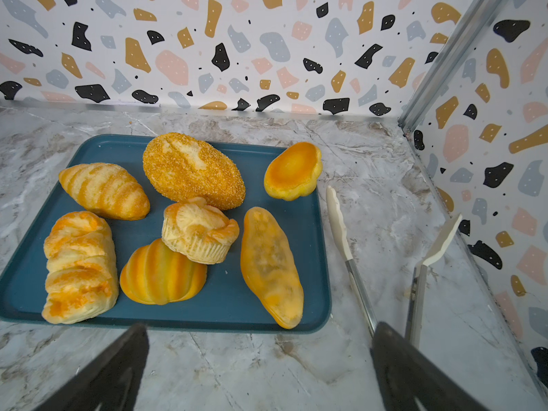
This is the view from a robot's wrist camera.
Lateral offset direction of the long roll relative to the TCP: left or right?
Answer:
Right
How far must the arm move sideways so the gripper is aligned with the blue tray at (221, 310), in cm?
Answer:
Left: 4.2 cm
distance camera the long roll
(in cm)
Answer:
25.8 cm
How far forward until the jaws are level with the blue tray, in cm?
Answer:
12.6 cm
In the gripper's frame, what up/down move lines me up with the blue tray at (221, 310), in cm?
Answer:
Down: 13.7 cm
